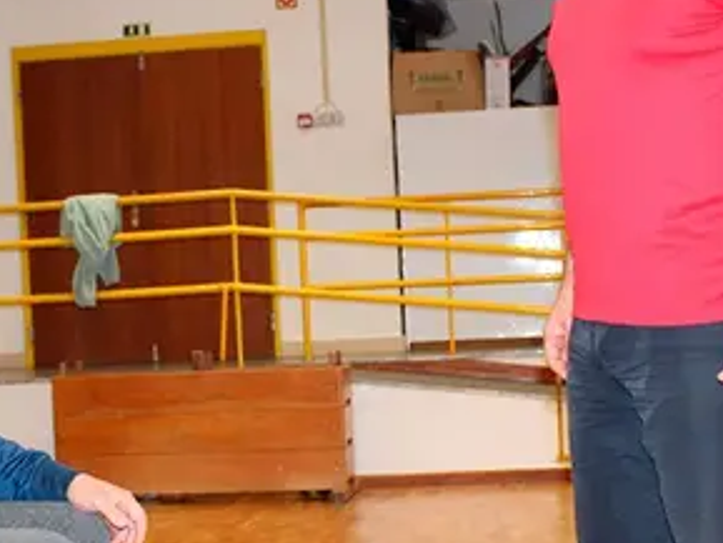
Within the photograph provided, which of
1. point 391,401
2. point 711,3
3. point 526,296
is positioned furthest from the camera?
point 526,296

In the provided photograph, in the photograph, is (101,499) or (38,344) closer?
(101,499)

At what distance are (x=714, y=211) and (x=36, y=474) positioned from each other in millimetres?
829

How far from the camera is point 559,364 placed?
2104 millimetres

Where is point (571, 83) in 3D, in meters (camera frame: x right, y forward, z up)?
(0.23, 1.92, 0.21)

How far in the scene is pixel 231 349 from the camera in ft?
29.4

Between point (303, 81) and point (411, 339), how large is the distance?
4.86 ft

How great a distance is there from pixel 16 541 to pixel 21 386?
5.51 m

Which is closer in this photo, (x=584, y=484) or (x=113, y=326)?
(x=584, y=484)

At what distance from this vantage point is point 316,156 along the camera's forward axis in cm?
913

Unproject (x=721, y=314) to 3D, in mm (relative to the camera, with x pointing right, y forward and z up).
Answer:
(373, 1826, -45)

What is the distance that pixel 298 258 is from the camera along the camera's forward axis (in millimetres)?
8884

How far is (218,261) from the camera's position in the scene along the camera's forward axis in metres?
9.22

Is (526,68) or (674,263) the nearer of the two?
(674,263)

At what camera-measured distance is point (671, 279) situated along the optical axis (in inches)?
72.3

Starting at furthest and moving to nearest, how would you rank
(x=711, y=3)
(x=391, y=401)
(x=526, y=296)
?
(x=526, y=296), (x=391, y=401), (x=711, y=3)

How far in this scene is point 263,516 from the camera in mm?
6342

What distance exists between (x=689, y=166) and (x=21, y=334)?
308 inches

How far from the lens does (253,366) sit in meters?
6.92

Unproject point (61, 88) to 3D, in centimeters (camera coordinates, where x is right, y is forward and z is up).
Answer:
(-163, 927, 99)

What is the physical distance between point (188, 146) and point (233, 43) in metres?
0.60

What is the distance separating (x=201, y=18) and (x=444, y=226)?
172cm

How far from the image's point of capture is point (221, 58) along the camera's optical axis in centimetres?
921
